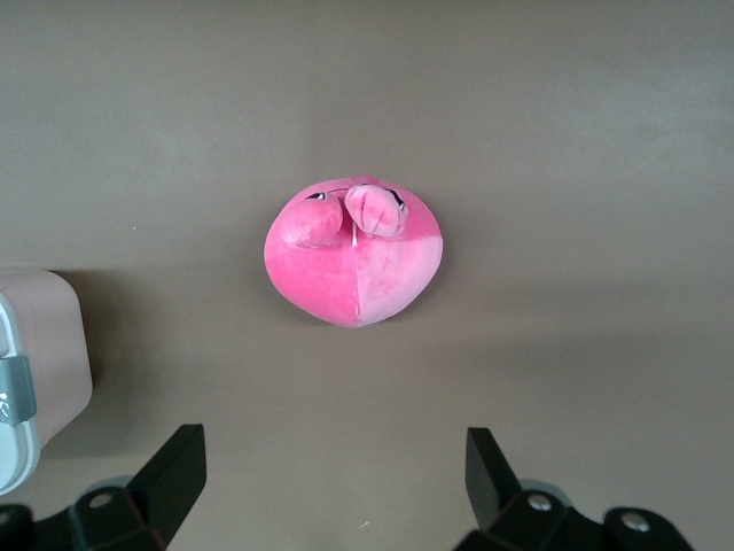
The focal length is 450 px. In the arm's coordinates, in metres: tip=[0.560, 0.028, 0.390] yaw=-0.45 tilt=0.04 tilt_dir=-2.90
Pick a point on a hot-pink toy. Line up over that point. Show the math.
Hot-pink toy: pixel (356, 243)
Going straight down, the gripper lands at: (365, 300)
Offset right in the picture ≈ -0.007 m
Offset up in the picture ≈ 0.056 m
Picture right, in the arm's axes = (cos(yaw), sin(yaw)) = (cos(-0.45), sin(-0.45)) = (0.900, -0.435)
Picture up, in the arm's axes = (-sin(yaw), cos(yaw)) = (0.435, 0.900)
Move = offset right * picture right + offset up * picture up = -0.007 * (0.900, -0.435) + 0.056 * (0.435, 0.900) = (0.018, 0.053) m
Goal = tip + move = (0.560, 0.028) + (0.018, 0.053) = (0.578, 0.081) m
Distance to move = sqrt(0.018^2 + 0.053^2) = 0.056 m
Lined up to begin with (within 0.02 m)? 0.056 >= 0.02, so no
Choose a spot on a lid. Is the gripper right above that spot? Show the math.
Lid: pixel (18, 436)
Going straight down, the gripper lands at: (365, 300)
Offset right in the picture ≈ -0.339 m
Offset up in the picture ≈ -0.128 m
Picture right, in the arm's axes = (cos(yaw), sin(yaw)) = (cos(-0.45), sin(-0.45)) = (0.900, -0.435)
Picture up, in the arm's axes = (-sin(yaw), cos(yaw)) = (0.435, 0.900)
Move = offset right * picture right + offset up * picture up = -0.339 * (0.900, -0.435) + (-0.128) * (0.435, 0.900) = (-0.361, 0.032) m
Goal = tip + move = (0.560, 0.028) + (-0.361, 0.032) = (0.199, 0.060) m
Distance to move = sqrt((-0.361)^2 + 0.032^2) = 0.362 m
Lined up (within 0.02 m)? 0.362 >= 0.02, so no
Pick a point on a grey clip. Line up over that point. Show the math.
Grey clip: pixel (18, 408)
Going straight down, the gripper lands at: (365, 300)
Offset right in the picture ≈ -0.329 m
Offset up in the picture ≈ -0.096 m
Picture right, in the arm's axes = (cos(yaw), sin(yaw)) = (cos(-0.45), sin(-0.45)) = (0.900, -0.435)
Picture up, in the arm's axes = (-sin(yaw), cos(yaw)) = (0.435, 0.900)
Move = offset right * picture right + offset up * picture up = -0.329 * (0.900, -0.435) + (-0.096) * (0.435, 0.900) = (-0.338, 0.057) m
Goal = tip + move = (0.560, 0.028) + (-0.338, 0.057) = (0.222, 0.085) m
Distance to move = sqrt((-0.338)^2 + 0.057^2) = 0.343 m
Lined up to begin with (within 0.02 m)? 0.343 >= 0.02, so no
